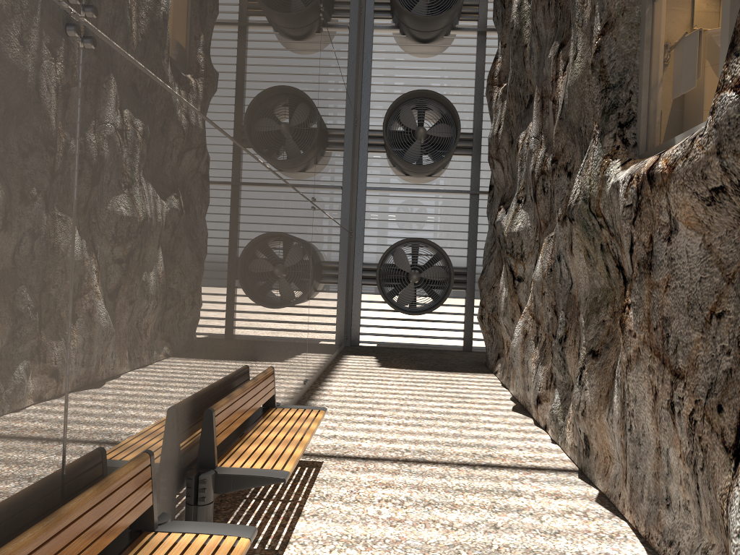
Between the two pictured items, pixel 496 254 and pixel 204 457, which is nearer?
pixel 204 457

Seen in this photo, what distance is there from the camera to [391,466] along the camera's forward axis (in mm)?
5487

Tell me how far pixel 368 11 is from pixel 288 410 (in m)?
11.6

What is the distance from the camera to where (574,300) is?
6.34 metres

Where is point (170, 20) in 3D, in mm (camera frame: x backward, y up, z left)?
(-3229, 1294, 1007)

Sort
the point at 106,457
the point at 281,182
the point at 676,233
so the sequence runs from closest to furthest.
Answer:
the point at 106,457
the point at 676,233
the point at 281,182

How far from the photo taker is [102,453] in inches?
106

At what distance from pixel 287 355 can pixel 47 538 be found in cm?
495

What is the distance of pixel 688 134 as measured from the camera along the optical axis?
401 centimetres

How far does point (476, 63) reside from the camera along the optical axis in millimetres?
14440

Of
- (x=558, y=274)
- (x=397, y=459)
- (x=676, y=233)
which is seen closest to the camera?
(x=676, y=233)

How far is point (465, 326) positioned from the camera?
14464 mm

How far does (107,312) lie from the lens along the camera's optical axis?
2.68 m

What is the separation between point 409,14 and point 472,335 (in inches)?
276

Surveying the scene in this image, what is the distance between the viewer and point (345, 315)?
45.2 ft

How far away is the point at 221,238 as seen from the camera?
430 centimetres

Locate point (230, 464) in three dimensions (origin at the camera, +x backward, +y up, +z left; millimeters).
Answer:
(-3898, -1136, 850)

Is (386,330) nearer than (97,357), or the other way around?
(97,357)

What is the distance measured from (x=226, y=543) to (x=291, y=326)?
445 cm

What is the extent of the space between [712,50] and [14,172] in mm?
4500

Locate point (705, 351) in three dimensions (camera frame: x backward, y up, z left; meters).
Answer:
(-3.43, -0.40, -1.79)

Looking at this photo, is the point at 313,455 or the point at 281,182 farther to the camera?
the point at 281,182

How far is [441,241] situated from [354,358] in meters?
3.82
